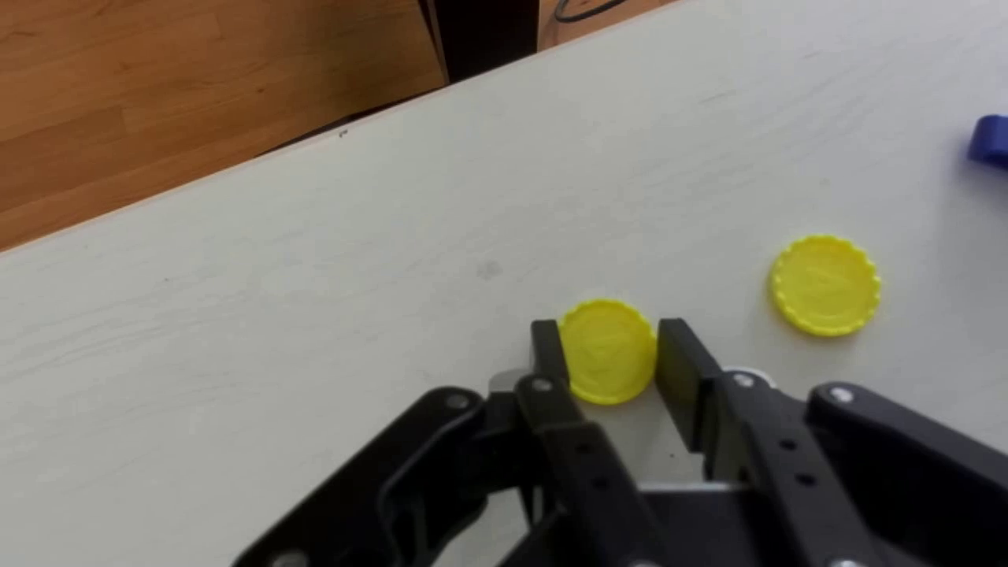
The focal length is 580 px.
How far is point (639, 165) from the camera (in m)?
0.194
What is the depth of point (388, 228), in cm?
19.2
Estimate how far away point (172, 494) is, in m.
0.176
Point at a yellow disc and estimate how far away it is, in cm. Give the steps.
Pixel: (608, 363)
Edges: (600, 298), (621, 403)
Size in the image = sqrt((621 - 600)**2 + (403 - 298)**2) = 107 px
Real size ~ 3.3 cm
Distance = focal length * real size / size in the image = 580 * 3.3 / 107 = 17.9 cm
